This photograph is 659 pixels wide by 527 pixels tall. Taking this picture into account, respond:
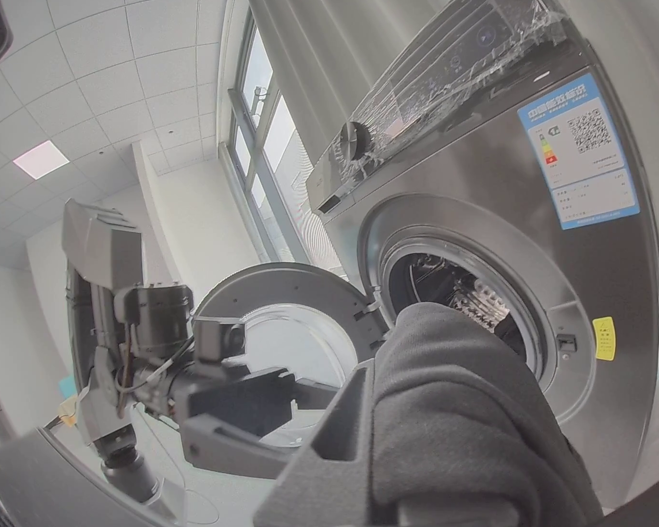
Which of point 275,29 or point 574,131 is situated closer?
point 574,131

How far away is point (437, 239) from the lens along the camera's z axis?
0.304 m

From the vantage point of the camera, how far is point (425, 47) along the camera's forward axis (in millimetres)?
178

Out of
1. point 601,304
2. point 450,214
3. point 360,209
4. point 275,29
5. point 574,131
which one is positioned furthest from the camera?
point 275,29

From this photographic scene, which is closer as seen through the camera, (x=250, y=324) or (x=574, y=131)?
(x=574, y=131)

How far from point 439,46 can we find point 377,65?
0.702 meters

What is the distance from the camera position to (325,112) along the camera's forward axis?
1003 mm

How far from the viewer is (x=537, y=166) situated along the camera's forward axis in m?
0.146

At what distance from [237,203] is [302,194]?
179.9cm

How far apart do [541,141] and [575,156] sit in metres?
0.030

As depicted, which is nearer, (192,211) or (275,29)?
(275,29)

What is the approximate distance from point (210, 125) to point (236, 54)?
1241 mm

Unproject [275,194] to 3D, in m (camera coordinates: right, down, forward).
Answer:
(-0.634, -0.785, 2.838)

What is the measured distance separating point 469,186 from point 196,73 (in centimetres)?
314.9

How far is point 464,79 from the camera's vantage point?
0.510ft

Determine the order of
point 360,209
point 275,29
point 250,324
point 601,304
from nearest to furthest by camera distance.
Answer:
1. point 601,304
2. point 360,209
3. point 250,324
4. point 275,29

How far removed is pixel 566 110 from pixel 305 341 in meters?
0.534

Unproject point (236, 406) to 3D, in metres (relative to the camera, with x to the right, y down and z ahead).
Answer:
(-0.066, 0.097, 0.159)

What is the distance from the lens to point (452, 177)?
23.0 cm

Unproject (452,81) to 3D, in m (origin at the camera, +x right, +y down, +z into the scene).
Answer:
(0.103, -0.161, 0.167)

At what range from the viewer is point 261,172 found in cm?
279.2

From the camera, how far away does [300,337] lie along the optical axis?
51.3 cm

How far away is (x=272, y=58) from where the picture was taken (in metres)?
1.165
